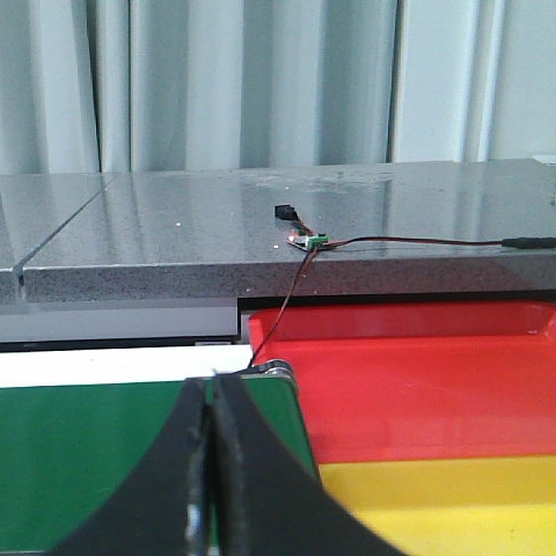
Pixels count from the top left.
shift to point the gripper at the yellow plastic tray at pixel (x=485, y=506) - Right 6.9 inches, then down 8.0 inches
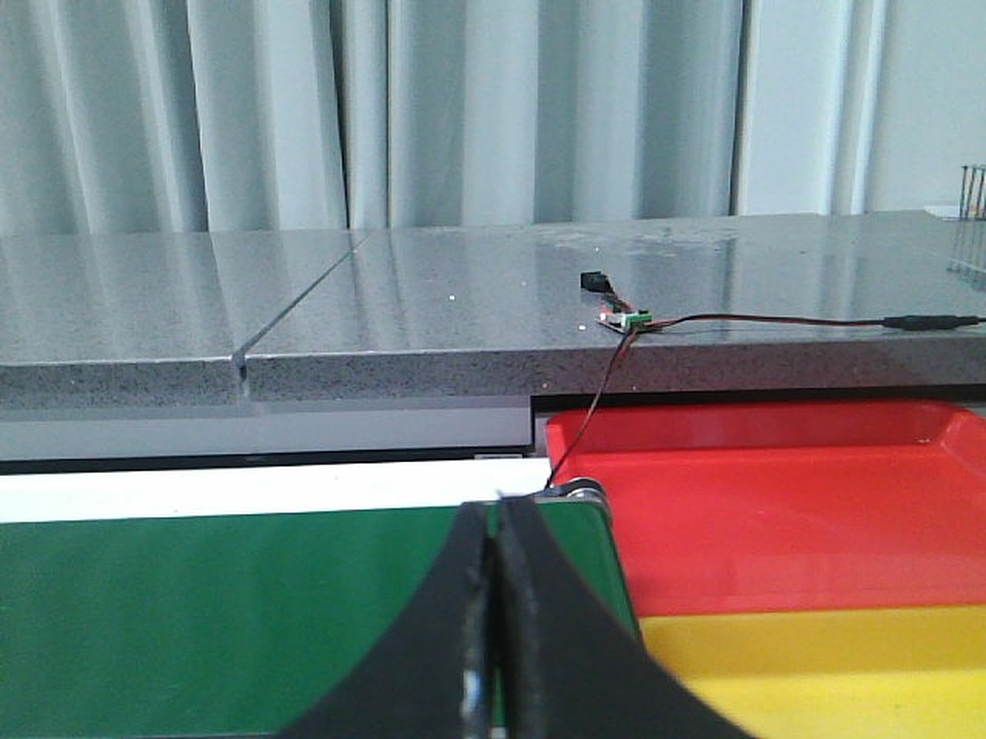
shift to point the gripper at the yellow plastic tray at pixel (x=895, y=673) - Right 7.5 inches, then down 8.0 inches
